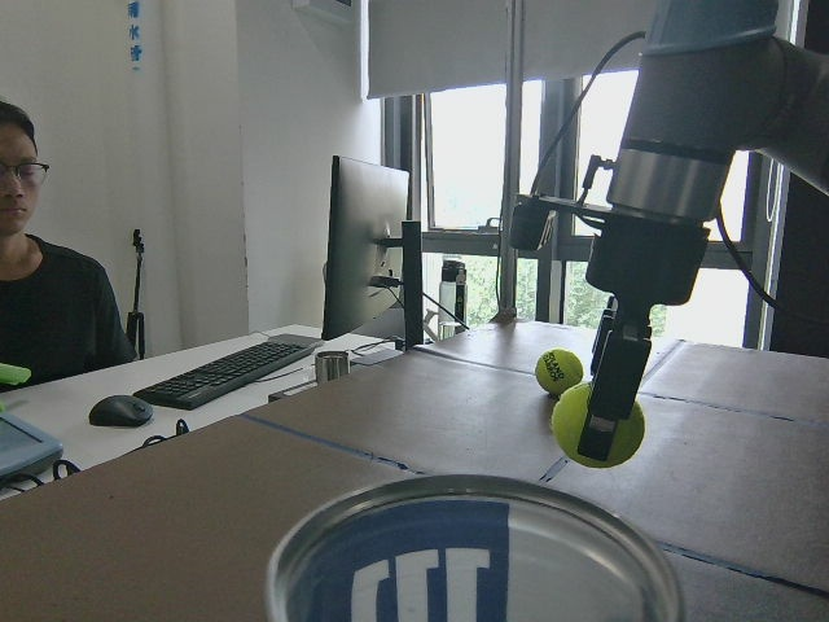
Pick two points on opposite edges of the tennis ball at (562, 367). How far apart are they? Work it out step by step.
Real span: about 6.5 cm
Edges: (539, 381), (578, 358)
Span in pixels = sqrt((578 - 539)^2 + (381 - 358)^2) = 45 px
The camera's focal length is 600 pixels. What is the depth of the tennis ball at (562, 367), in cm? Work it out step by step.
Depth = focal length * real span / span in pixels = 600 * 6.5 / 45 = 86.7 cm
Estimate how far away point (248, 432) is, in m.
0.731
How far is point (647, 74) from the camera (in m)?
0.356
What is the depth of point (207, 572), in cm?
45.6
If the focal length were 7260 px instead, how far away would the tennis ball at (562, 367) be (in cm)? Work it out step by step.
Depth = focal length * real span / span in pixels = 7260 * 6.5 / 45 = 1048.7 cm
